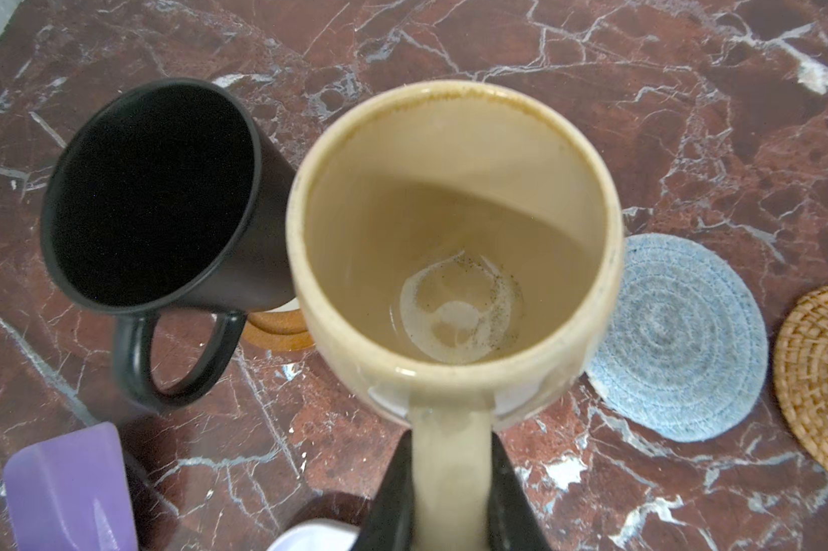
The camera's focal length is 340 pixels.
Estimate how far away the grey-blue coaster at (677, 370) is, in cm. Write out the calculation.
Actual span ≈ 10.4 cm
Opposite edges: (658, 432), (713, 252)
Span in pixels = √((713 − 658)² + (432 − 252)²) = 188 px
Distance = focal length × actual span / span in pixels = 340 × 10.4 / 188 = 18.8 cm
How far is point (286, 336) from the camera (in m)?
0.211
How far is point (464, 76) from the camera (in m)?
0.257
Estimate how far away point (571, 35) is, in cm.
25.6
